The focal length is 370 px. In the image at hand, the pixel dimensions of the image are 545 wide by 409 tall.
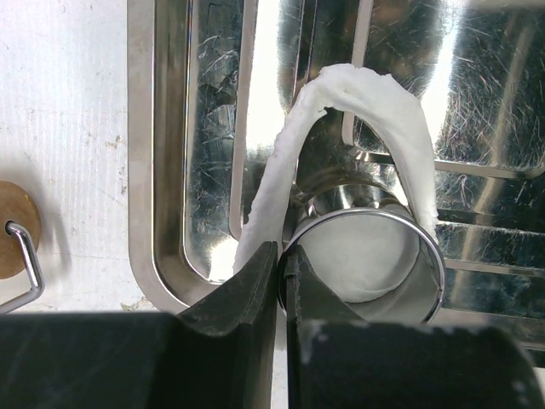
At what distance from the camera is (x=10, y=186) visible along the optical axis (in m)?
0.158

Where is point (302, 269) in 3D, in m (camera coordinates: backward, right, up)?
(-0.111, 0.009, -0.020)

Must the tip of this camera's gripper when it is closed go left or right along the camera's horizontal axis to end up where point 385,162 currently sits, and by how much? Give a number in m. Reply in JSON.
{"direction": "right", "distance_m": 0.044}

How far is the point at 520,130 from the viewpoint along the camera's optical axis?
14.7 cm

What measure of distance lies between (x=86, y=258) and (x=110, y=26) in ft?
0.337

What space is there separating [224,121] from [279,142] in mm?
26

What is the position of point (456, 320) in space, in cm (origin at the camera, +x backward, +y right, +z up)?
(-17.3, 9.0, -5.7)

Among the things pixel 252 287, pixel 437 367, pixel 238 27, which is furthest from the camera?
pixel 238 27

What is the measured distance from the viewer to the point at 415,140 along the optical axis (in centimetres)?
14.5

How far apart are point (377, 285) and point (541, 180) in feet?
0.279

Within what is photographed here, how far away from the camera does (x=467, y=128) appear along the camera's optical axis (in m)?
0.149

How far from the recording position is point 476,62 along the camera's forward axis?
14.2 centimetres

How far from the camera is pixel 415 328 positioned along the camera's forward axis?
32 mm

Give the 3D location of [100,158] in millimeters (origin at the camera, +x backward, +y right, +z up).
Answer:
(-165, -74, 20)

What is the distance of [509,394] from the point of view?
0.028m

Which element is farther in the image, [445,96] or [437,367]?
[445,96]

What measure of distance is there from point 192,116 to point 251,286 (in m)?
0.088

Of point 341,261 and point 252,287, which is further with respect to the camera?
point 341,261

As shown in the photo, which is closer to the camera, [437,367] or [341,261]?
[437,367]

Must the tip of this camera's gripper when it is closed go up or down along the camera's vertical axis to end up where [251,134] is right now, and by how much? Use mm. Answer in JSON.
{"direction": "up", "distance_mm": 48}

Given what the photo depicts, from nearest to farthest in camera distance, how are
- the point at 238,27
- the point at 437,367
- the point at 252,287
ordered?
the point at 437,367
the point at 252,287
the point at 238,27

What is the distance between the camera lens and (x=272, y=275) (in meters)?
0.111

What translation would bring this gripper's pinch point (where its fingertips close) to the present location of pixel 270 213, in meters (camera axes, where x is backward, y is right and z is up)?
(-0.007, -0.006, 0.015)

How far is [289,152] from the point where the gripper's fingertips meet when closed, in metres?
0.040

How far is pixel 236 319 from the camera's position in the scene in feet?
0.249

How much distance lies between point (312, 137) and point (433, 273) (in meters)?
0.077

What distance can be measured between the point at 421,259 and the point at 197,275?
0.336ft
